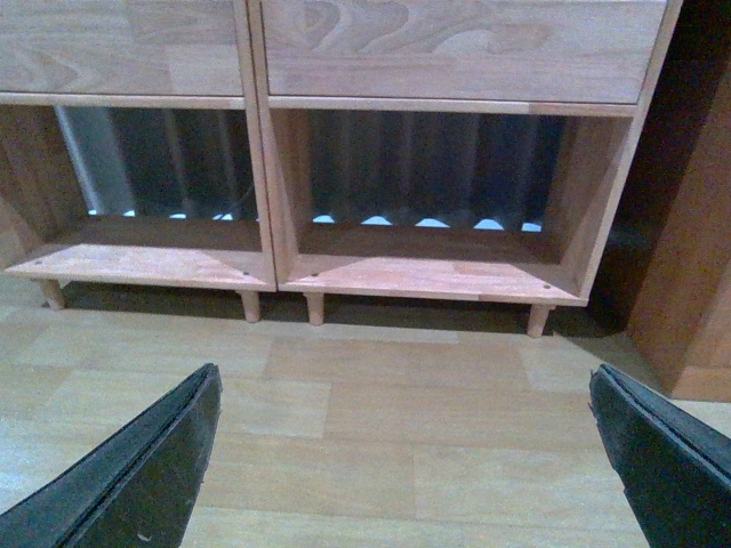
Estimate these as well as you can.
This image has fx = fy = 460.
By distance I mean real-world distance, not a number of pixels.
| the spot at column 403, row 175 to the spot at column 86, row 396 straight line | 79cm |
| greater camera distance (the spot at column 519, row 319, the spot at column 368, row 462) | The spot at column 519, row 319 |
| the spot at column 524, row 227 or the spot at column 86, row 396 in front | The spot at column 86, row 396 |
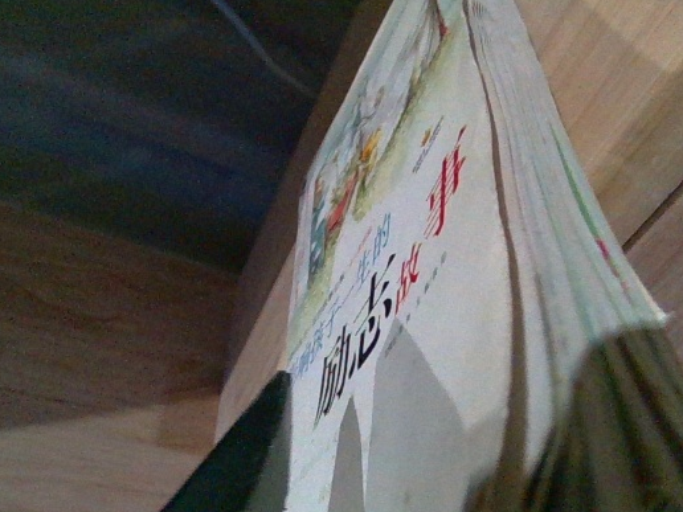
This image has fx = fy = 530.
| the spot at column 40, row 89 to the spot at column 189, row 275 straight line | 18cm |
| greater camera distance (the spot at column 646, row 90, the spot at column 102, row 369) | The spot at column 102, row 369 |
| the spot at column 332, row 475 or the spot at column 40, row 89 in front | The spot at column 332, row 475 |
